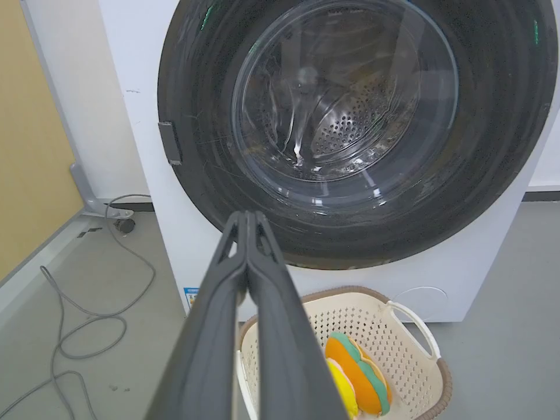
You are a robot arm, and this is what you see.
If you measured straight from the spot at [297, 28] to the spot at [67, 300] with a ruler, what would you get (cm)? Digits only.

90.3

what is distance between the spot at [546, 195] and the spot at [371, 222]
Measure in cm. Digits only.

101.3

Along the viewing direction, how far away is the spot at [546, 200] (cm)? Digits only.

108.7

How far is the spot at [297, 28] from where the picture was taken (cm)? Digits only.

36.3

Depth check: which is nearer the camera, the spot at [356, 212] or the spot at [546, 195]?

spot at [356, 212]

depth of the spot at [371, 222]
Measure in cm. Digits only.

47.9

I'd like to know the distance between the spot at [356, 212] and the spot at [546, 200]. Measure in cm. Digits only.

103.6

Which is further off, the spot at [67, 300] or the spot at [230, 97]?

spot at [67, 300]

